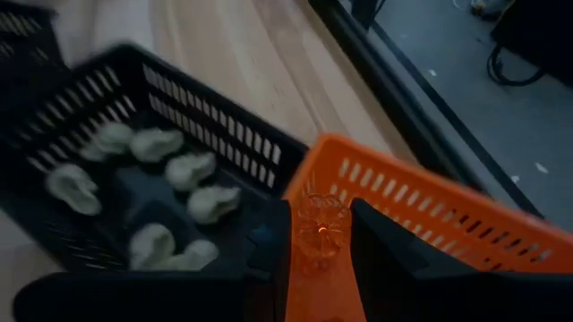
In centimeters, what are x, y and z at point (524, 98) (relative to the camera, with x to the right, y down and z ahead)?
(135.1, -37.1, 165.5)

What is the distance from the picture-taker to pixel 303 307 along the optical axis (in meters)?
0.17

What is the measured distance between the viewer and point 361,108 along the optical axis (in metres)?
0.27

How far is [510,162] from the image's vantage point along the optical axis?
1.38 meters

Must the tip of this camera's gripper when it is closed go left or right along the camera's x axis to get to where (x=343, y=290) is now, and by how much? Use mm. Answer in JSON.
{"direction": "right", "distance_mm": 22}

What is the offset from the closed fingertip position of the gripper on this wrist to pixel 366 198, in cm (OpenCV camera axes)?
(3.9, 0.4, 7.5)

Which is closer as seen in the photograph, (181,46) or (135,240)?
(135,240)

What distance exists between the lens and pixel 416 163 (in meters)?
0.24

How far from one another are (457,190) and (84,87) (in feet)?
0.76

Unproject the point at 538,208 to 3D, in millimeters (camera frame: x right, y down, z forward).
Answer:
(1085, 199, 1253)

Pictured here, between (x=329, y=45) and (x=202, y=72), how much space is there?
0.456 feet

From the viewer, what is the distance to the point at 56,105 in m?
0.18

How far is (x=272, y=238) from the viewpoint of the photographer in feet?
0.24

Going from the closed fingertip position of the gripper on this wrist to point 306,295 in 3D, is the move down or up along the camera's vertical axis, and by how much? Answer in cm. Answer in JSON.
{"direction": "down", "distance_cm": 5.9}

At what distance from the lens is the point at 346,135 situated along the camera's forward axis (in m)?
0.24

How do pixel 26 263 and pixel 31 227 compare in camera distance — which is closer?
pixel 31 227

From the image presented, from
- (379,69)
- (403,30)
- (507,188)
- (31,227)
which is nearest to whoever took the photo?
(31,227)

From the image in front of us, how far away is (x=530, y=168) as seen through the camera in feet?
4.51

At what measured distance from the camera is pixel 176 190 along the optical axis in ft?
0.65

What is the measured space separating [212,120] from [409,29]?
2.16 m

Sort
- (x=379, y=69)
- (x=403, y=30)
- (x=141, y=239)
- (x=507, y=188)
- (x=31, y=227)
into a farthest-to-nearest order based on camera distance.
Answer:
1. (x=403, y=30)
2. (x=507, y=188)
3. (x=379, y=69)
4. (x=141, y=239)
5. (x=31, y=227)

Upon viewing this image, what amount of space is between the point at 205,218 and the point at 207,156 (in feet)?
0.15

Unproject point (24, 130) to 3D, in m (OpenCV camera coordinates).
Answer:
(-0.155, -0.019, 0.168)

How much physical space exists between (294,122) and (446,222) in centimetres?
13.6

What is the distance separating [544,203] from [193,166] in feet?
5.31

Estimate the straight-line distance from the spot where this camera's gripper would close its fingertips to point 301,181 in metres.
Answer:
0.04

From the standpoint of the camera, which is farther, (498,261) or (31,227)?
(498,261)
